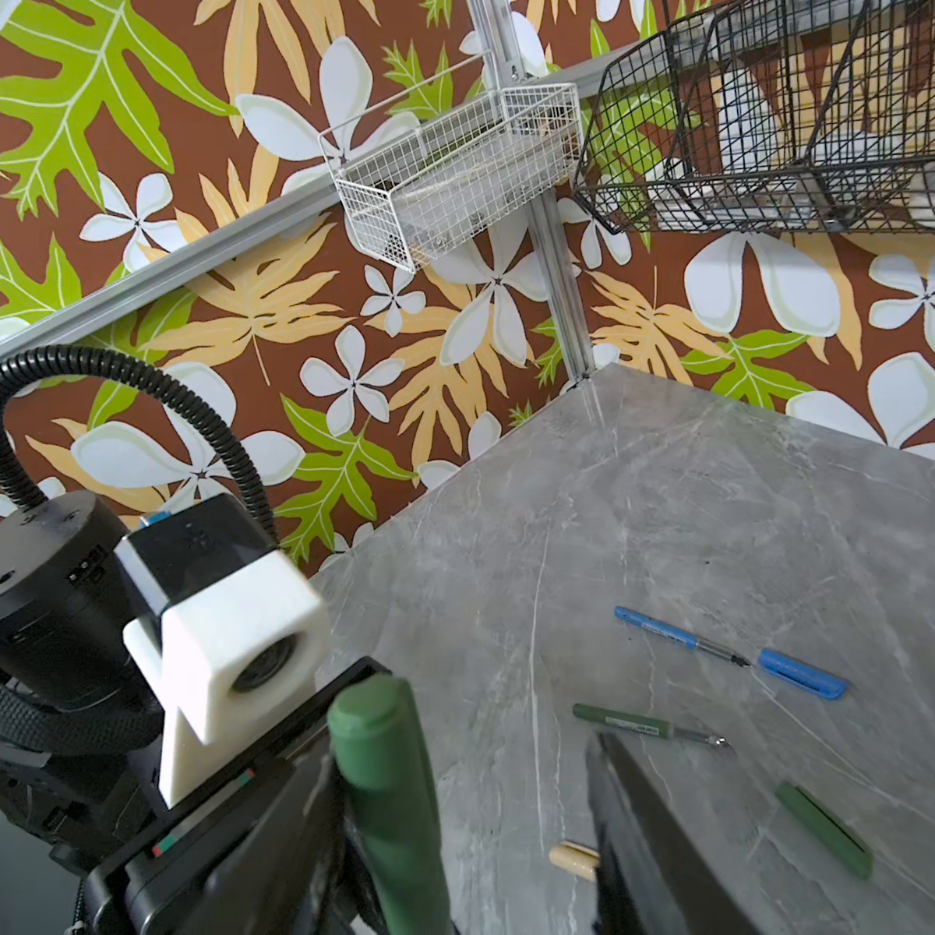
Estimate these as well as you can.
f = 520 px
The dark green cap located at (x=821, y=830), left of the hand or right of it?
Right, judging by the image.
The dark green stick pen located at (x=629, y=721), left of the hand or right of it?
Right, judging by the image.
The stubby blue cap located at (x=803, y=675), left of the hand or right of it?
Right, judging by the image.
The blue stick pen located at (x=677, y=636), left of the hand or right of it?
Right, judging by the image.
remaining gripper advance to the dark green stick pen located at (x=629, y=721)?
9.4 in from the fingertips.
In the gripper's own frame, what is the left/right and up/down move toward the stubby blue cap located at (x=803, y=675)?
Aligning the claw with the stubby blue cap located at (x=803, y=675) in the gripper's own frame takes 10.5 in to the right and 9.0 in down.
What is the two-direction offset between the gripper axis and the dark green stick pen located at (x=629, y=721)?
Move 5.5 in to the right and 11.1 in down.
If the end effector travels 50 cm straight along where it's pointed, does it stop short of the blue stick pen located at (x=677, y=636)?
No
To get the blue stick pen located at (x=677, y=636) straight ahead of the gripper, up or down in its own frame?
To aim directly at the blue stick pen located at (x=677, y=636), the end effector must shift, in its own frame, down.
